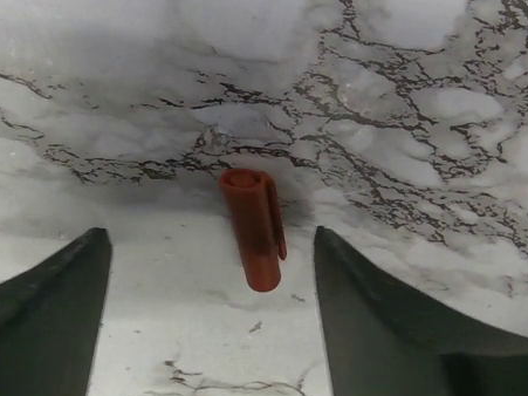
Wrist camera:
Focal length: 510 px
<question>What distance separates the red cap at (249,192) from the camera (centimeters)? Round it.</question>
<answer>Maybe 14cm.</answer>
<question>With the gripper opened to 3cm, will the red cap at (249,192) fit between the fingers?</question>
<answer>Yes</answer>
